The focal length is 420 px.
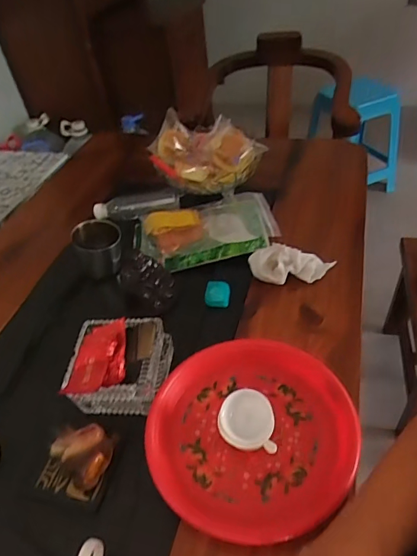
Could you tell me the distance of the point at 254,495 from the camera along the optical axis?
1.590ft

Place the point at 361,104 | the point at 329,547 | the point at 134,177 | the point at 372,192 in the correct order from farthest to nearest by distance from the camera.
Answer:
the point at 372,192 → the point at 361,104 → the point at 134,177 → the point at 329,547

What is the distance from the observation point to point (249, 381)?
1.957ft

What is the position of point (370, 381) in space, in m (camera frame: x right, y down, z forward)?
(0.498, 0.318, 1.287)

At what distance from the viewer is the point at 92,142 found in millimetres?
1131

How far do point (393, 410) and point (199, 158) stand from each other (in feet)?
3.06

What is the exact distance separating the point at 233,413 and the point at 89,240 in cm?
42.9

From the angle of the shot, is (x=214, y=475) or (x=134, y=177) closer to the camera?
(x=214, y=475)

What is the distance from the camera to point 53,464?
54.9cm

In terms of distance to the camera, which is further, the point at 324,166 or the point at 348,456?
the point at 324,166

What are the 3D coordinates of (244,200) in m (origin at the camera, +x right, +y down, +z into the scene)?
(0.075, -0.161, 0.882)

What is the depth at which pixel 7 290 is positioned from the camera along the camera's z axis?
3.060 ft

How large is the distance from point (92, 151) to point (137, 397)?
779 mm

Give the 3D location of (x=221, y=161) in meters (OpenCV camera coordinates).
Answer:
(0.025, -0.228, 0.832)

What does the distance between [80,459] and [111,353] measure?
5.33 inches

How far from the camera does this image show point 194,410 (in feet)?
1.87

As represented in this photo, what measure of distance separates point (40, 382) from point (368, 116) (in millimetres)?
1647

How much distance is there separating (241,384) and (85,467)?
22.8cm

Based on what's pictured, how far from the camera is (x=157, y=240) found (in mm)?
839

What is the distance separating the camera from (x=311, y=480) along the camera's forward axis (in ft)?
1.60

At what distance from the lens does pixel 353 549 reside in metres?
0.29

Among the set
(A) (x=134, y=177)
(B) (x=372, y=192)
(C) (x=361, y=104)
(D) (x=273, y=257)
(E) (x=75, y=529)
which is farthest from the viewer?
(B) (x=372, y=192)

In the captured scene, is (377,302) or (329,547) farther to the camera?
(377,302)
